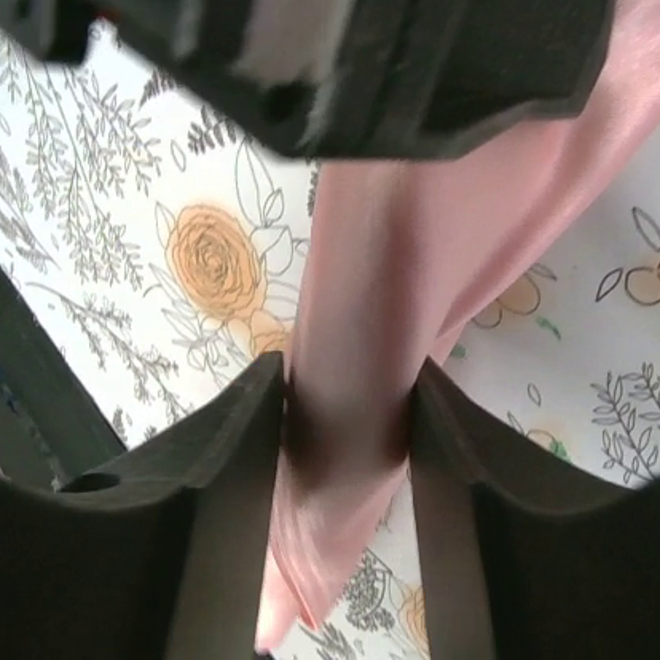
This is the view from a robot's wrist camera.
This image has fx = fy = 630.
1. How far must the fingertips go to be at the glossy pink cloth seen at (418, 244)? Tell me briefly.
44 mm in a straight line.
